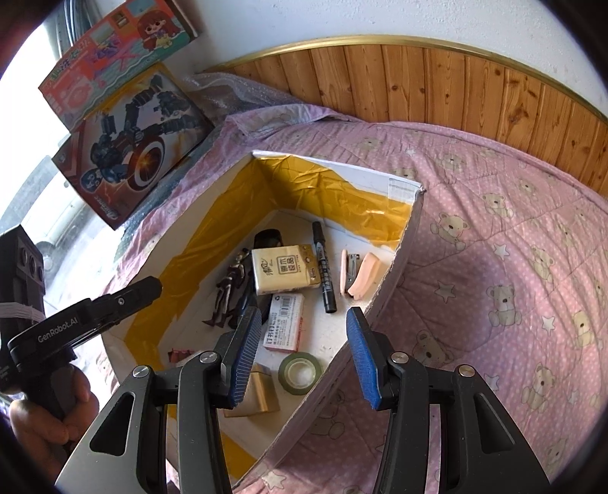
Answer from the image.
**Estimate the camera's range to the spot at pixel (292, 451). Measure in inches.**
7.1 in

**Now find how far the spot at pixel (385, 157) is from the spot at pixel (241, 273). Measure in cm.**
33.8 cm

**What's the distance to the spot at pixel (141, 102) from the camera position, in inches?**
18.1 in

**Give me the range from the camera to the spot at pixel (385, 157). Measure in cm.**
40.9 cm

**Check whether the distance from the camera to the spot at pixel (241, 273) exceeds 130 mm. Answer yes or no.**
Yes

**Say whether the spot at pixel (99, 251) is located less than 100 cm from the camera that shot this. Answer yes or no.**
Yes

